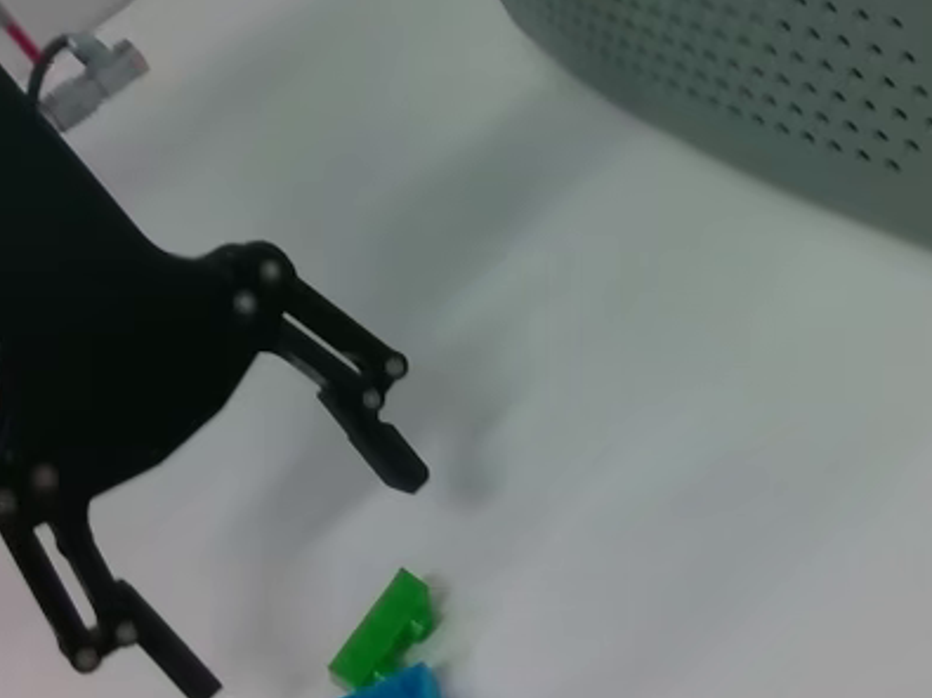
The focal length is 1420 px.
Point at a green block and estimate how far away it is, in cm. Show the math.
Location: (383, 626)
Endpoints: (348, 690), (427, 585)
Apparent size = √((427 − 348)² + (690 − 585)²) = 131 px
Actual size ≈ 3.3 cm
Distance = focal length × actual size ÷ apparent size = 1420 × 3.3 ÷ 131 = 35.8 cm
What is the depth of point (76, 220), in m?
0.32
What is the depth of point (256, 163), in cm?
62.2
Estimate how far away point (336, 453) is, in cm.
45.5
